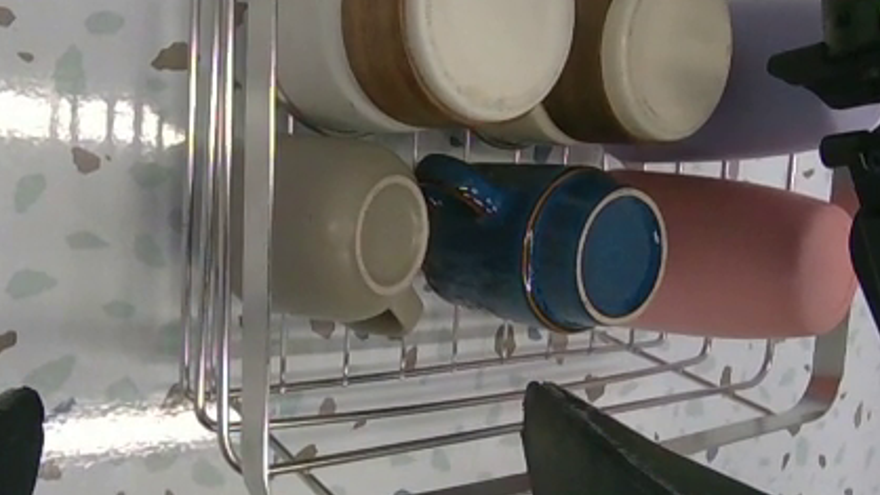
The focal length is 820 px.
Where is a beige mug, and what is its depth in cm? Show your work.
Position in the image: (348, 234)
Edges: (339, 323), (357, 139)
Span in the image = sqrt((357 - 339)**2 + (323 - 139)**2) = 185 px
True span ~ 6.1 cm
Distance from the camera = focal length * true span / span in the image = 820 * 6.1 / 185 = 27.0 cm
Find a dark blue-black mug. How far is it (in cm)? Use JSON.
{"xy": [569, 245], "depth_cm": 28.4}
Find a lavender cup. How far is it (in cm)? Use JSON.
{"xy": [752, 116], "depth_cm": 32.9}
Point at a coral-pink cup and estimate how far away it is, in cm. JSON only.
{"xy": [758, 266], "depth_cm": 31.6}
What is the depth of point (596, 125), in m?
0.302
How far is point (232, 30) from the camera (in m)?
0.312
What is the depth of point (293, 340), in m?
0.350
